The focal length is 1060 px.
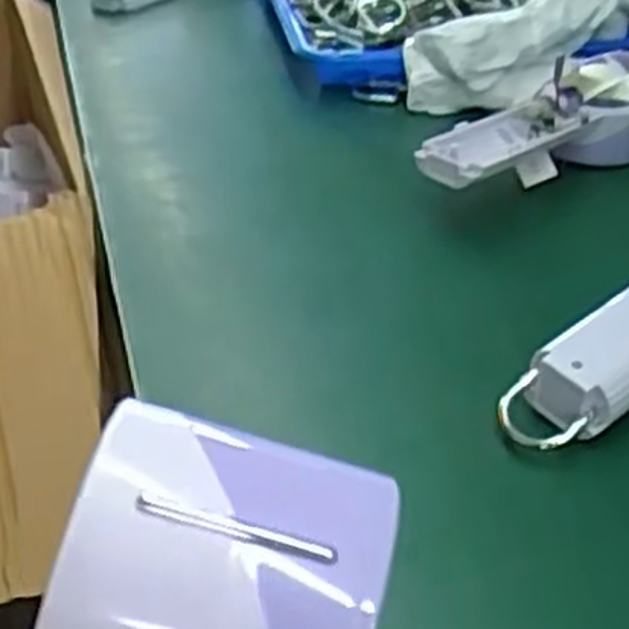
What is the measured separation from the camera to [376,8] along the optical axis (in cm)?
78.8

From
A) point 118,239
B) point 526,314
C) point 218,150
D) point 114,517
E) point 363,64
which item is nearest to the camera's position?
point 114,517

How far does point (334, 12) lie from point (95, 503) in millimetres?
668

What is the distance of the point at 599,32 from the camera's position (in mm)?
734

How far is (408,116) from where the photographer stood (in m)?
0.694

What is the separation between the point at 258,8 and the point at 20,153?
0.875 feet

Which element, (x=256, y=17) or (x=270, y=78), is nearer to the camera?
(x=270, y=78)

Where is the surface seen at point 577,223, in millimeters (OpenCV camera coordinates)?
(148, -51, 592)

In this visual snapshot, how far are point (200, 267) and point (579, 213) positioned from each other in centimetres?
21.8

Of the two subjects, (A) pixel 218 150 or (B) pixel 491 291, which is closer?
(B) pixel 491 291

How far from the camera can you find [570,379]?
401 millimetres

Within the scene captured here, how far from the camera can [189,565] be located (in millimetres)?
191

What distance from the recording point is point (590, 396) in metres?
0.401

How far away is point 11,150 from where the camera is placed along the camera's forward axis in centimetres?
102.0

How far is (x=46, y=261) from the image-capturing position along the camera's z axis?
23.56 inches

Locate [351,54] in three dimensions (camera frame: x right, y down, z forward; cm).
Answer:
(2.6, -18.1, 75.6)

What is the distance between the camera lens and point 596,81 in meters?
0.615

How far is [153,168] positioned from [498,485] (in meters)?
0.329

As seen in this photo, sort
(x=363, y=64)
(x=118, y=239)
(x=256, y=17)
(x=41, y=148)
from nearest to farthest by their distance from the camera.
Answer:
(x=118, y=239)
(x=363, y=64)
(x=256, y=17)
(x=41, y=148)

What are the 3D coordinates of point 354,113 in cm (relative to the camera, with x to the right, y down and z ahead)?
(2.7, -13.4, 72.1)

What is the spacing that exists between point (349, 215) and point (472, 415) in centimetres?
17.5

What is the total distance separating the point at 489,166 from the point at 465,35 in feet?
0.584

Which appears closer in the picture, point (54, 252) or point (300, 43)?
point (54, 252)
